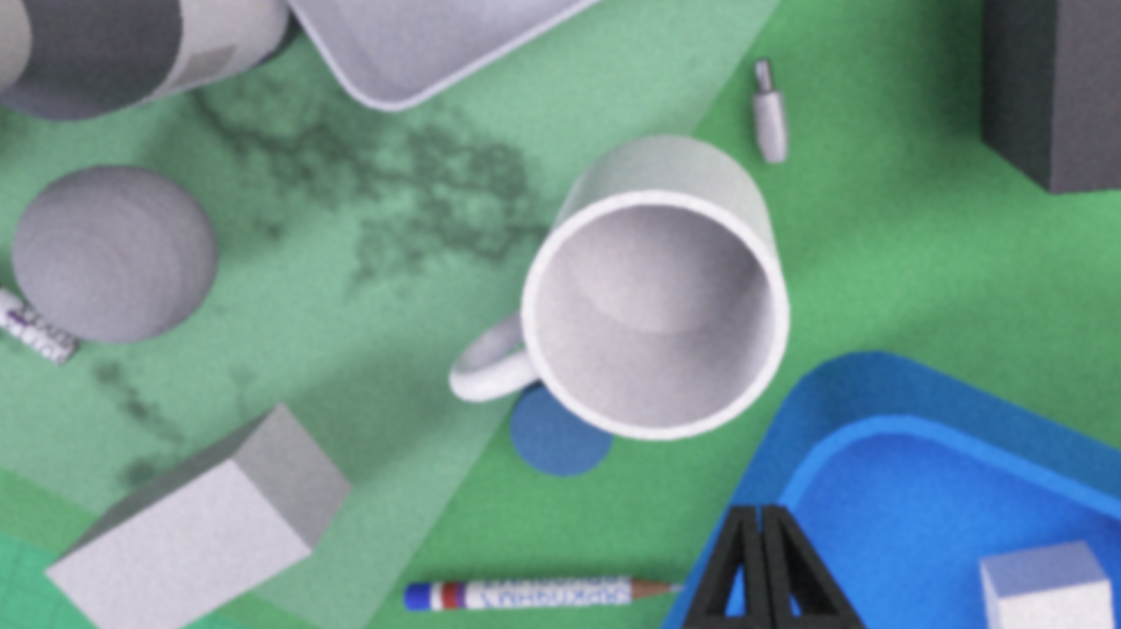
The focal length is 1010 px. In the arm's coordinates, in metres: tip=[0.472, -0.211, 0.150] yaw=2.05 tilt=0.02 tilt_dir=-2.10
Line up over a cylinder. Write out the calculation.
Cylinder: pixel (555, 432)
Going straight down, the gripper lands at: (727, 203)
Gap right in the image ≈ -0.059 m
Gap up in the image ≈ -0.077 m
Image right, in the arm's axes = (cos(yaw), sin(yaw)) = (cos(2.05), sin(2.05)) = (-0.461, 0.887)
Image up, in the arm's axes = (-sin(yaw), cos(yaw)) = (-0.887, -0.461)
Move = gap right * image right + gap up * image up = -0.059 * (-0.461, 0.887) + (-0.077) * (-0.887, -0.461) = (0.095, -0.017) m
Target = tip + move = (0.472, -0.211) + (0.095, -0.017) = (0.567, -0.228) m
Distance to move = sqrt(0.095^2 + (-0.017)^2) = 0.097 m
Already lined up (within 0.02 m)? 0.097 >= 0.02, so no
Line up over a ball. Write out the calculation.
Ball: pixel (114, 254)
Going straight down, the gripper lands at: (727, 203)
Gap right in the image ≈ -0.181 m
Gap up in the image ≈ -0.003 m
Image right, in the arm's axes = (cos(yaw), sin(yaw)) = (cos(2.05), sin(2.05)) = (-0.461, 0.887)
Image up, in the arm's axes = (-sin(yaw), cos(yaw)) = (-0.887, -0.461)
Move = gap right * image right + gap up * image up = -0.181 * (-0.461, 0.887) + (-0.003) * (-0.887, -0.461) = (0.086, -0.159) m
Target = tip + move = (0.472, -0.211) + (0.086, -0.159) = (0.558, -0.370) m
Distance to move = sqrt(0.086^2 + (-0.159)^2) = 0.181 m
Already lined up (within 0.02 m)? 0.181 >= 0.02, so no
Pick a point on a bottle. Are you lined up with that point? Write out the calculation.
Bottle: pixel (105, 3)
Going straight down, the gripper lands at: (727, 203)
Gap right in the image ≈ -0.139 m
Gap up in the image ≈ 0.071 m
Image right, in the arm's axes = (cos(yaw), sin(yaw)) = (cos(2.05), sin(2.05)) = (-0.461, 0.887)
Image up, in the arm's axes = (-sin(yaw), cos(yaw)) = (-0.887, -0.461)
Move = gap right * image right + gap up * image up = -0.139 * (-0.461, 0.887) + 0.071 * (-0.887, -0.461) = (0.001, -0.156) m
Target = tip + move = (0.472, -0.211) + (0.001, -0.156) = (0.473, -0.367) m
Distance to move = sqrt(0.001^2 + (-0.156)^2) = 0.156 m
Lined up (within 0.02 m)? 0.156 >= 0.02, so no
